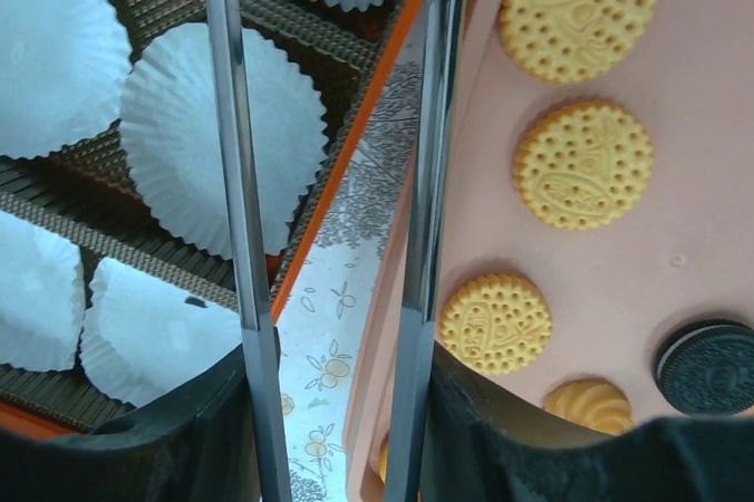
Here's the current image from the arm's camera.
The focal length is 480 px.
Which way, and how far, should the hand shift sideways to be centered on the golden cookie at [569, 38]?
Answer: right: 7.7 cm
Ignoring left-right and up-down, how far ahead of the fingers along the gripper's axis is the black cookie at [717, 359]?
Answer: 2.1 cm
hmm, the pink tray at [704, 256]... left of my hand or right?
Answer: right
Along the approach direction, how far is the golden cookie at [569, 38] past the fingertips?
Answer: 8.1 cm
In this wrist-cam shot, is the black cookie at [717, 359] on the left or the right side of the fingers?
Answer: right
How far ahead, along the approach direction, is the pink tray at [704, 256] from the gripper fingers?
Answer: 5.1 cm
